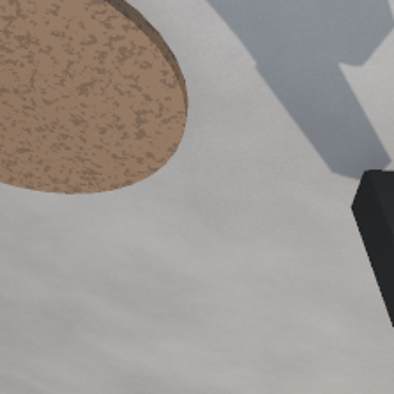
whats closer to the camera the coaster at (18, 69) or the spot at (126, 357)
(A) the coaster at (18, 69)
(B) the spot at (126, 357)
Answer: (A) the coaster at (18, 69)
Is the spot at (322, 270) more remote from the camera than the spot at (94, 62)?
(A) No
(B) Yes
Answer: (B) Yes
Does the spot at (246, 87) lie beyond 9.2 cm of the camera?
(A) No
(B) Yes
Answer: (B) Yes
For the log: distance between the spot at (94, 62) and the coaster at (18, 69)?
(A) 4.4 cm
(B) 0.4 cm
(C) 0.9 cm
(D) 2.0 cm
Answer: (D) 2.0 cm
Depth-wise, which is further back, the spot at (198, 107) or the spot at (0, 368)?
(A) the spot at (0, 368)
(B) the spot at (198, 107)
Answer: (A) the spot at (0, 368)
